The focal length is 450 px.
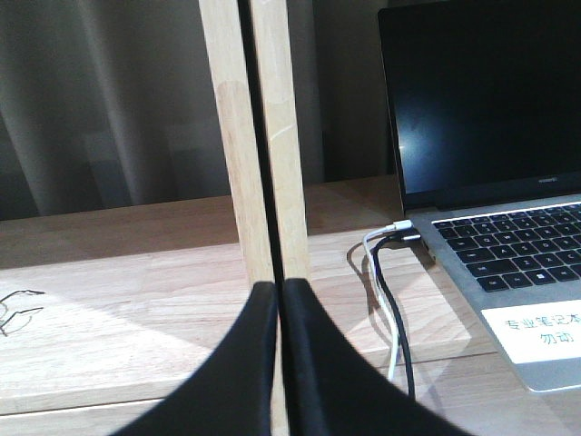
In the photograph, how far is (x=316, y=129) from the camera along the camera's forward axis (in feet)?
2.054

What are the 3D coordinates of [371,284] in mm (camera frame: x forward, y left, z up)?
(386, -79, -74)

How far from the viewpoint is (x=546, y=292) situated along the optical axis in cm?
33.8

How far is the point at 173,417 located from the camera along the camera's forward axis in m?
0.062

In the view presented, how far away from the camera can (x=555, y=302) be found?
1.081 ft

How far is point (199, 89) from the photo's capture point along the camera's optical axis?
61.7 cm

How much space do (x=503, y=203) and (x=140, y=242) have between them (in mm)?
387

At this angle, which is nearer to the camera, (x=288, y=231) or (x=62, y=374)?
(x=288, y=231)

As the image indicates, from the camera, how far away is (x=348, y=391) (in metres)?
0.069

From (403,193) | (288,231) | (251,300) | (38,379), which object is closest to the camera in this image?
(251,300)

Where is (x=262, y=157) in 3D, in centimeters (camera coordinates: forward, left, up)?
(21.2, 0.8, 1.9)

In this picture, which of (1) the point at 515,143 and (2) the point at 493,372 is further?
(1) the point at 515,143

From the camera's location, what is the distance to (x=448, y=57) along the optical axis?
1.533 feet

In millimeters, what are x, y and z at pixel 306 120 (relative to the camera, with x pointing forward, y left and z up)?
(619, -37, 107)

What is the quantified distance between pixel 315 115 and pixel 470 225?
10.61 inches

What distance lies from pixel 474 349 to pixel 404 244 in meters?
0.129

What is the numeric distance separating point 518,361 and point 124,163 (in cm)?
53.8

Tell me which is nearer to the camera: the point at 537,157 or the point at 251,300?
the point at 251,300

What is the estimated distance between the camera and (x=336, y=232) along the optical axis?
47.1 cm

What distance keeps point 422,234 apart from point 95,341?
0.977ft

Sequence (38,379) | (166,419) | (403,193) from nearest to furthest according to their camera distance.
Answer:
1. (166,419)
2. (38,379)
3. (403,193)

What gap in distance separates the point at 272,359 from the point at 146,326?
1.026 ft

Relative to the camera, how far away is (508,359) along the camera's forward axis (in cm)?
29.0
